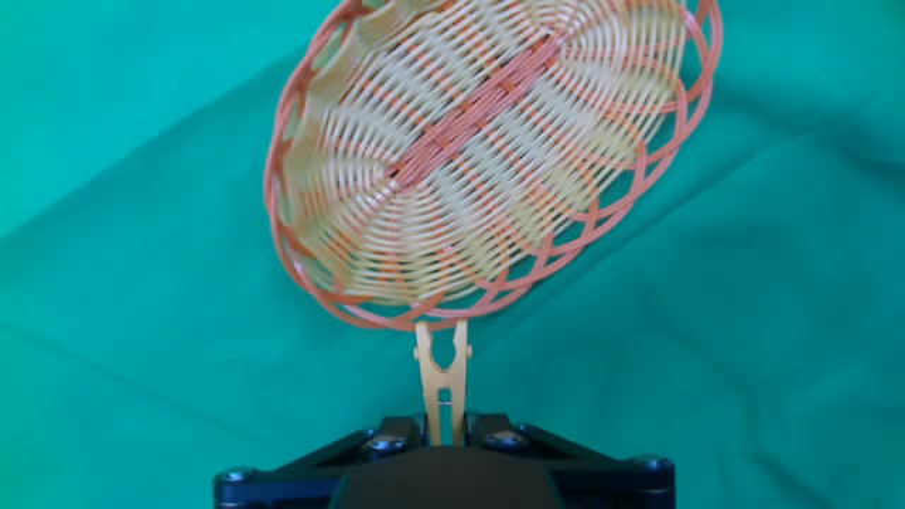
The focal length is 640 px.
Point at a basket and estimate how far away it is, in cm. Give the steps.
Location: (481, 142)
Opposite edges: (266, 165), (669, 165)
Span in the image = 669 − 266 = 403 px
Physical span ≈ 17.6 cm
Distance from the camera = focal length × physical span / span in the image = 640 × 17.6 / 403 = 28.0 cm
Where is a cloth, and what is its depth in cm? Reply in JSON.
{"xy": [142, 212], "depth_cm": 26.6}
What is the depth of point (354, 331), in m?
0.312
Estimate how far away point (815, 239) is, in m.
0.390
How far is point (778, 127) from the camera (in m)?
0.355
